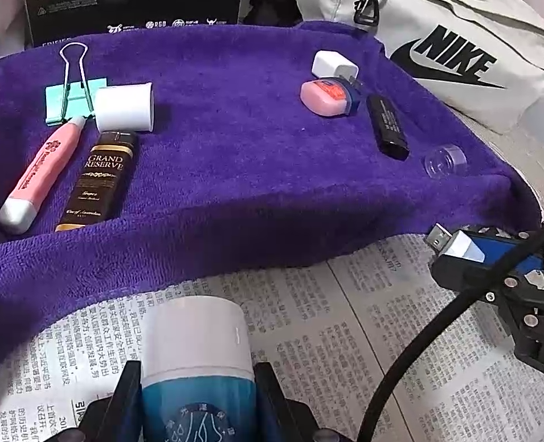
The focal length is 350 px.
> Do you think the surface at 122,188 or the surface at 238,114 is closer to the camera?
[A] the surface at 122,188
[B] the surface at 238,114
A
> Estimate the distance from the camera to the surface at 139,142.
[A] 272 mm
[B] 190 mm
B
> is the camera less than 90 mm away from the surface at 409,170
[A] Yes
[B] No
B
> Which is the far one, the surface at 276,297 or the surface at 52,384?
[A] the surface at 52,384
[B] the surface at 276,297
B
> What is the distance between the camera and the surface at 247,228?
[A] 482 mm
[B] 201 mm
[C] 311 mm
[D] 130 mm
D
> Estimate, in the real 3D scene, the distance from the surface at 409,170 to the surface at 122,188.
[A] 307 mm
[B] 185 mm
B
